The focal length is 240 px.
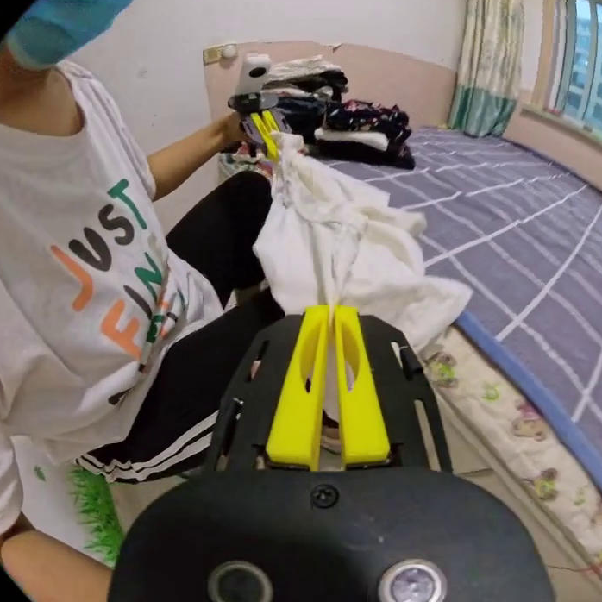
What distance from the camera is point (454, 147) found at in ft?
5.168

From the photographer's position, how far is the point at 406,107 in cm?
216.0

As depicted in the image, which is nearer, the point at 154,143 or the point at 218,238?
the point at 218,238

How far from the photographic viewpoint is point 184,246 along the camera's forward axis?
0.729 m

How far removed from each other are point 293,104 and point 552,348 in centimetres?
157.7

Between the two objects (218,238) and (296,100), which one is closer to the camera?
(218,238)

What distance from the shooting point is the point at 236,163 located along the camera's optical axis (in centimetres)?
147.9

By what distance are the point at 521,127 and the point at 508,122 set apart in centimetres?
19.2

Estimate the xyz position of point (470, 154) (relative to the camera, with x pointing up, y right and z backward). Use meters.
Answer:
(1.213, 1.298, -1.426)

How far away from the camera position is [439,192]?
93.2 centimetres

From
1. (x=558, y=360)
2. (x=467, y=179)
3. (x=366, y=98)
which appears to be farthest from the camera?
(x=366, y=98)

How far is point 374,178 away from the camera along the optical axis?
1.056 metres

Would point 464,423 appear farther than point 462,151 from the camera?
No

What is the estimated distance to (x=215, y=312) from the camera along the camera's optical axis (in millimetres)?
671

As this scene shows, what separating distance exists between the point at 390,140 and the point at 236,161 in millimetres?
980

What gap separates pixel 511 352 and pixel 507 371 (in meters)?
0.057

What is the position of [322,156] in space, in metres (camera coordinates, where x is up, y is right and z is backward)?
(0.828, 0.094, -1.257)

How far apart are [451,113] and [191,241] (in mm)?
3524

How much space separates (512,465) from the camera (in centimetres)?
28.2

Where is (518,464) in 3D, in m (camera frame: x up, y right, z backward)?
(-0.324, 0.412, -0.275)

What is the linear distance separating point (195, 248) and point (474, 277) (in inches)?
33.62

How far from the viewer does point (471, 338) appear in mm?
457

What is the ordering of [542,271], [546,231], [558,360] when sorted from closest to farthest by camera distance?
[558,360] → [542,271] → [546,231]
